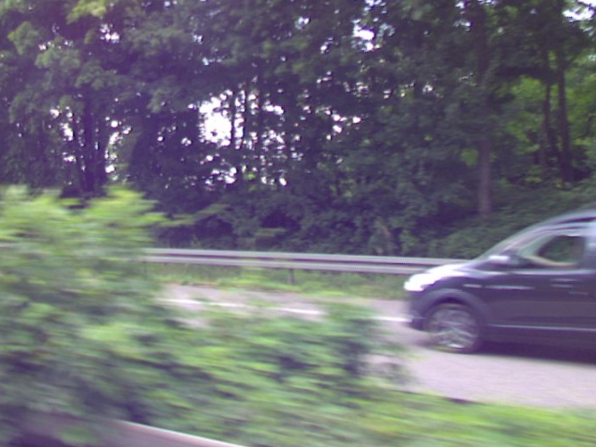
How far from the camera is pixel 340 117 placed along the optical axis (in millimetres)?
21579

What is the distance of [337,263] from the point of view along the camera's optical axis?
18216mm

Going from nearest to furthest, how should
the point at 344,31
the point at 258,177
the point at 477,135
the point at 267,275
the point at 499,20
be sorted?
the point at 267,275
the point at 477,135
the point at 344,31
the point at 499,20
the point at 258,177

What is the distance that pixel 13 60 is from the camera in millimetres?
22702

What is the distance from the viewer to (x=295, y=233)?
23097 millimetres

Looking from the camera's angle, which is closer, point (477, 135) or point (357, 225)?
point (477, 135)

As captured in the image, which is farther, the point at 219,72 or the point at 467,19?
the point at 219,72

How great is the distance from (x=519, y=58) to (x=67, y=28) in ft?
38.4

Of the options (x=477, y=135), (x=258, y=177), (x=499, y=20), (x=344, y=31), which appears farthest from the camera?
(x=258, y=177)

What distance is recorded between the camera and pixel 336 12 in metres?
21.1

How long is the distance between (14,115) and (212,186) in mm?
7115

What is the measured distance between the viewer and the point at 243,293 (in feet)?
12.7

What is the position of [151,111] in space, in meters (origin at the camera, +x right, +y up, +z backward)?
(-4.01, 2.98, -24.14)

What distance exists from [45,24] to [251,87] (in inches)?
232

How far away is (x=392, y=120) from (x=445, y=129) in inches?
45.5

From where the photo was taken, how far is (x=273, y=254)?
22921mm

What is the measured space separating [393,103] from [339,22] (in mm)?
2137

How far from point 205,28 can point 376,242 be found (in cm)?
664

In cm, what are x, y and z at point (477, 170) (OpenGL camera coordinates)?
(395, 117, -2128)

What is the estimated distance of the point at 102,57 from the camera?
2329 cm

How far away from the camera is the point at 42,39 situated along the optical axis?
22221mm

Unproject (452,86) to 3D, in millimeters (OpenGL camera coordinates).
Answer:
(3272, 2909, -20313)

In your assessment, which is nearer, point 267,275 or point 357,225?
point 267,275
